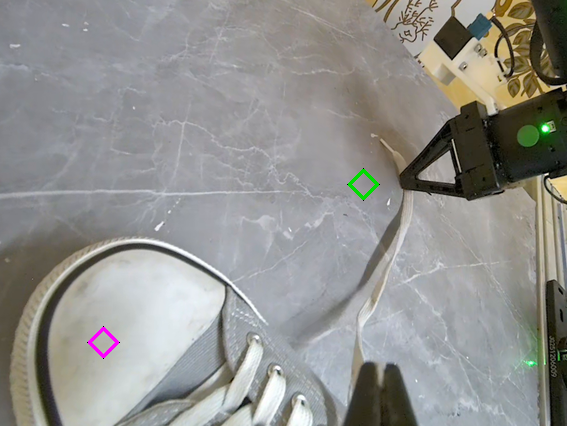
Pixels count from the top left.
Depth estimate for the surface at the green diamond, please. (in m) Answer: 0.311
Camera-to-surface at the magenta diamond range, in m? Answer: 0.157
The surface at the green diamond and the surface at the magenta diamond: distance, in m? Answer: 0.215
